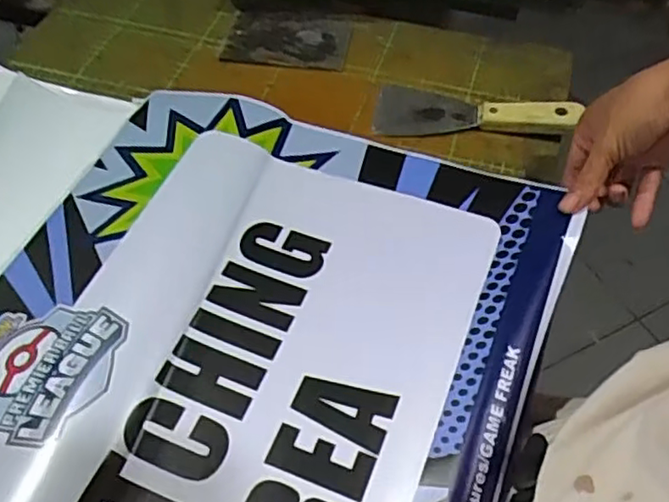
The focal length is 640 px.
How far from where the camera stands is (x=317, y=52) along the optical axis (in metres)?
0.683

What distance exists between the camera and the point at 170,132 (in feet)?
1.896

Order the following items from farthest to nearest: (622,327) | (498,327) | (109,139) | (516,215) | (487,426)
(622,327) > (109,139) > (516,215) > (498,327) > (487,426)

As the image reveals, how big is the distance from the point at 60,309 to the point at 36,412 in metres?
0.084

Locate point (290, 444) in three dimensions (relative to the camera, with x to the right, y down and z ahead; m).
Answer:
(-0.030, 0.131, 0.432)

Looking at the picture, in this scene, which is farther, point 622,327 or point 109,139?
point 622,327

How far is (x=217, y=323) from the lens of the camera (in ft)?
1.577

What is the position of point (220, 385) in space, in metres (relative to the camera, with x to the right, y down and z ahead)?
(-0.081, 0.095, 0.454)

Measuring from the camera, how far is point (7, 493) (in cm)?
39.2

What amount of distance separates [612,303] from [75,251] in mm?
1451

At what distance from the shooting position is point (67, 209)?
54.6 centimetres

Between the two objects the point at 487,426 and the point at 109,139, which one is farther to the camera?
the point at 109,139

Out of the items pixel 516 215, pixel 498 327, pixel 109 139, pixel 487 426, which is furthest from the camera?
pixel 109 139

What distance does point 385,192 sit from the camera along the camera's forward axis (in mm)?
552

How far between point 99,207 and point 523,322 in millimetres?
353

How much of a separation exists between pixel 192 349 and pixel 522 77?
0.467 metres

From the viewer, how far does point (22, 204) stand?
548 mm

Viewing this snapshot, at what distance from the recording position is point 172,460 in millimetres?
422

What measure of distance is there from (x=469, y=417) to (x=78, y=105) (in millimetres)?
464

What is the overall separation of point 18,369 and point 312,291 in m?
0.216

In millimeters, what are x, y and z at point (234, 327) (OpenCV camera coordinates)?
(-75, 58, 480)

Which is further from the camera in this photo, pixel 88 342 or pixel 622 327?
pixel 622 327

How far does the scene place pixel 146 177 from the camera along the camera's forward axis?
0.552 metres
